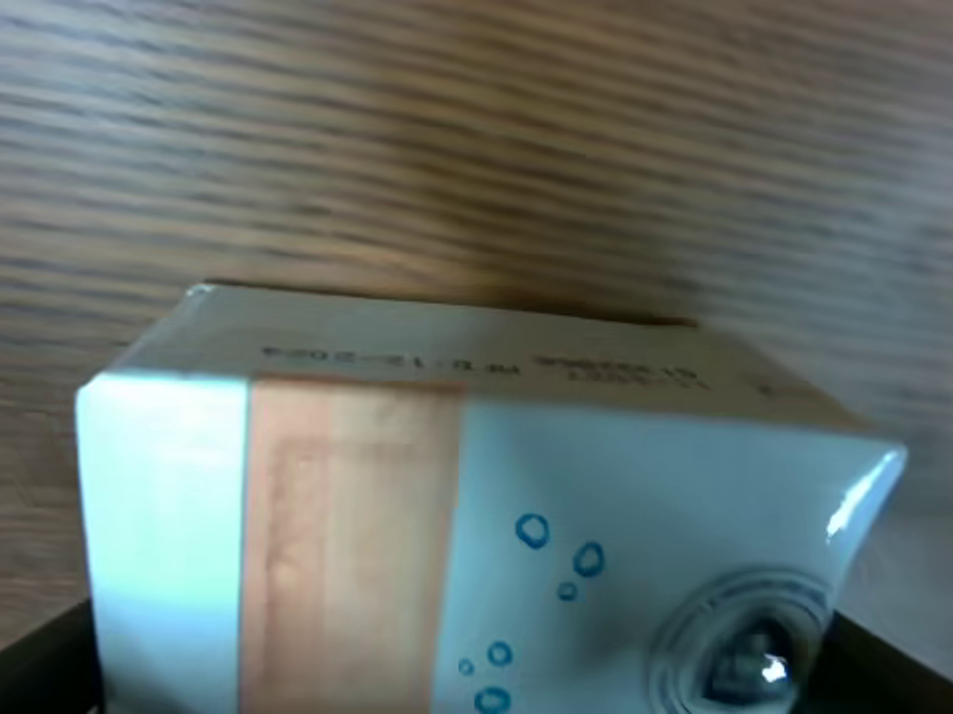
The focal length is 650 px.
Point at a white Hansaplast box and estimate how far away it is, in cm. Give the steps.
Pixel: (447, 508)
Endpoints: (84, 499), (882, 499)
Size in the image = 882 - 84 = 798 px
Physical size: about 7.7 cm
Depth = focal length * physical size / size in the image = 650 * 7.7 / 798 = 6.3 cm
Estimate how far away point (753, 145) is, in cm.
9.1
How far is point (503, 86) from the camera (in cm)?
8.5
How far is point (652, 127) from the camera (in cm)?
8.9
